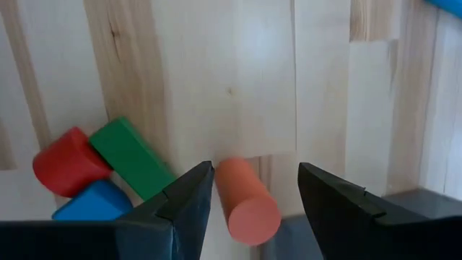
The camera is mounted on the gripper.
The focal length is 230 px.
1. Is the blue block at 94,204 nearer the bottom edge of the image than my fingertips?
Yes.
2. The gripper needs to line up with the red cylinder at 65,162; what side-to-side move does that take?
Roughly 4.3 inches to the left for the red cylinder at 65,162.
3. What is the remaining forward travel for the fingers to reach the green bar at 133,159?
I'd say 1.5 inches.
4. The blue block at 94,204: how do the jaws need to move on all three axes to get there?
I'd say 3.8 inches to the left, 1.4 inches down and 0.8 inches forward.
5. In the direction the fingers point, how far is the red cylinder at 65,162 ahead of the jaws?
Approximately 1.0 inches.
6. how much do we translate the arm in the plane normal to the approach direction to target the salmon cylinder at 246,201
Slide 0.2 inches to the left and 0.8 inches down.
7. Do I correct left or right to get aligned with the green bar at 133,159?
The answer is left.
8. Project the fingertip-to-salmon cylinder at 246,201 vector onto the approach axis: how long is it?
0.2 inches along the approach axis.
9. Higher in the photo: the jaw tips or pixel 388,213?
In the photo, the jaw tips appear higher than pixel 388,213.
